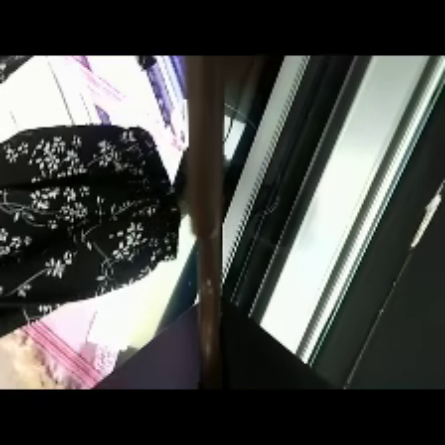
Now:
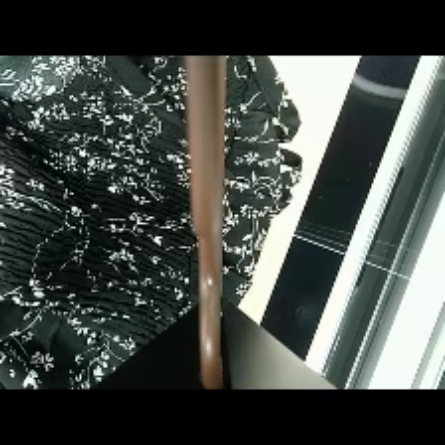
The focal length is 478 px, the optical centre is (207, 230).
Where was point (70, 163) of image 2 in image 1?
out of view
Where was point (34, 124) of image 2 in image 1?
out of view
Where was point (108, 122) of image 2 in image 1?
out of view
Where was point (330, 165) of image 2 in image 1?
out of view
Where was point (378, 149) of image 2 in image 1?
out of view
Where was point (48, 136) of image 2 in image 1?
out of view
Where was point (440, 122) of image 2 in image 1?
out of view
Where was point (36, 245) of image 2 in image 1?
out of view
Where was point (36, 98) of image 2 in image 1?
out of view
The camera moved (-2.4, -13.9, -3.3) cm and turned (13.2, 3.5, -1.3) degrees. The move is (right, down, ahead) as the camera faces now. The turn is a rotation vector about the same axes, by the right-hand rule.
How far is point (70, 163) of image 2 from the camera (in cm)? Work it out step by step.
In image 1: out of view, so can't triangulate
Depth ≈ 23.5 cm
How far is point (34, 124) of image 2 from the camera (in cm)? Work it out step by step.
In image 1: out of view, so can't triangulate
Depth ≈ 23.0 cm
